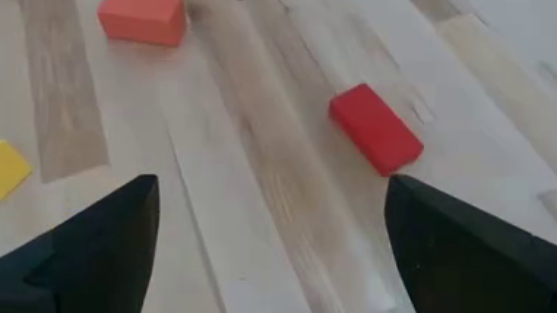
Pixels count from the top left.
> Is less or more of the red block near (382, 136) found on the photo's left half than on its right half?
Less
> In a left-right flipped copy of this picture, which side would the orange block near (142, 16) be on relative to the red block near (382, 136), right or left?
Right
